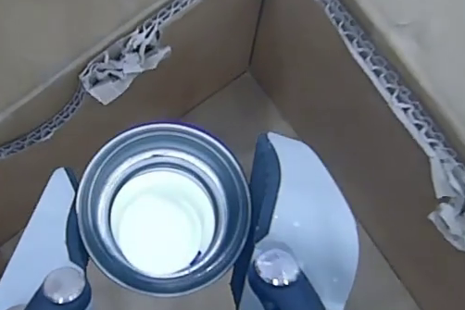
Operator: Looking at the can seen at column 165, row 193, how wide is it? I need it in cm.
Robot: 4.0
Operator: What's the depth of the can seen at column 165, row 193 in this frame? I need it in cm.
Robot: 10.0
